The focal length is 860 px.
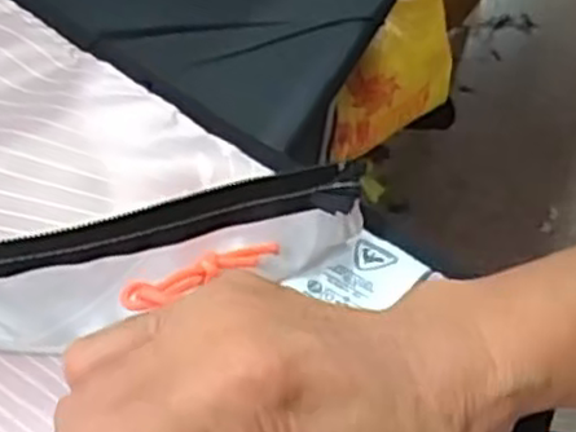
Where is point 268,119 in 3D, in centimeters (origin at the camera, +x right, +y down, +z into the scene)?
(-1.2, -5.9, 51.9)

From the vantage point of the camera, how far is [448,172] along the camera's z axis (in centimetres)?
151.4

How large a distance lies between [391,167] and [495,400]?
1.246 m

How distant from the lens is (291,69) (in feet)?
1.693

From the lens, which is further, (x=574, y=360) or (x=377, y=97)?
(x=377, y=97)

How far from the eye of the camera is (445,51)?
0.935 metres

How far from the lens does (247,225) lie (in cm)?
33.0

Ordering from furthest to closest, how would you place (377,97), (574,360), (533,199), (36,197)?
1. (533,199)
2. (377,97)
3. (36,197)
4. (574,360)

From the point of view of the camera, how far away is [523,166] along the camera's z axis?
1565mm

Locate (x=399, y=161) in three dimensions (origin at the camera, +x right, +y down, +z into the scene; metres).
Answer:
(0.192, -0.096, 1.489)

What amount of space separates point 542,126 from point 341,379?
4.933ft

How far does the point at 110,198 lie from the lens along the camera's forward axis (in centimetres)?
37.0

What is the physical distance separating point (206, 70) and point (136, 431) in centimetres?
33.4

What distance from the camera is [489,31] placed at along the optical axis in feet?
5.928

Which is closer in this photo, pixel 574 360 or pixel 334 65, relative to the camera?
pixel 574 360

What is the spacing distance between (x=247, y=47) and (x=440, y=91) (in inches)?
20.18

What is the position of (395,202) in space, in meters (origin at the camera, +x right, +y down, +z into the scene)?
(0.182, -0.024, 1.463)

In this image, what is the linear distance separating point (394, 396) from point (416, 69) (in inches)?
27.98

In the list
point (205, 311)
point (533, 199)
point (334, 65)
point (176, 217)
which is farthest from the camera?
point (533, 199)

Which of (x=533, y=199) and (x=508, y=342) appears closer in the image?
(x=508, y=342)

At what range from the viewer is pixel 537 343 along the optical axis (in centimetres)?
26.0

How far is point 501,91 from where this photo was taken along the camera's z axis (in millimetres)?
1675

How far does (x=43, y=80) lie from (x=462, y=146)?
122.7cm
